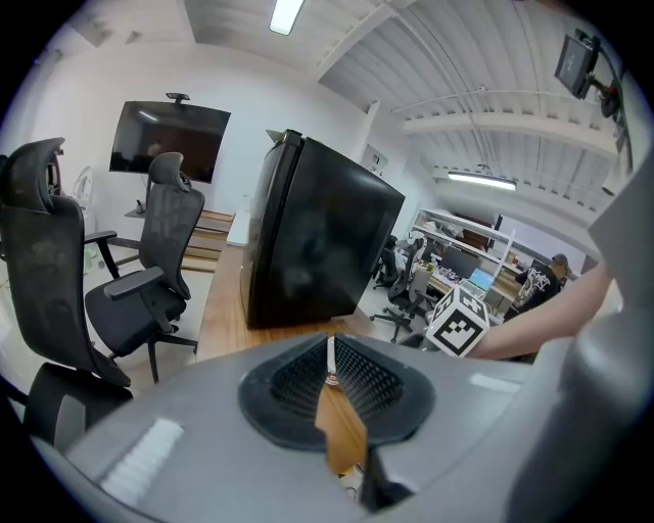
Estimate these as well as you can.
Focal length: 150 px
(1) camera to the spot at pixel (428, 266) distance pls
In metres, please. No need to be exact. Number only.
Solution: 2.1
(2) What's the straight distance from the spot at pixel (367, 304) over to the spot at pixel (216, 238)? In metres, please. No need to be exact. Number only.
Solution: 2.1
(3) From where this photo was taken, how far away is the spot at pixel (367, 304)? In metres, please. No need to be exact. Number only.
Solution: 2.2
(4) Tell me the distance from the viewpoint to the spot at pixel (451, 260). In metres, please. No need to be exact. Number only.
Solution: 2.1
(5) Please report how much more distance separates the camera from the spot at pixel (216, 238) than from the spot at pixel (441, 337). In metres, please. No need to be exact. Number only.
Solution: 1.3
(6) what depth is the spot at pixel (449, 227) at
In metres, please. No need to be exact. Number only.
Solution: 3.3
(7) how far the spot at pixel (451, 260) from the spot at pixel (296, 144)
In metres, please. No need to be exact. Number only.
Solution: 2.8
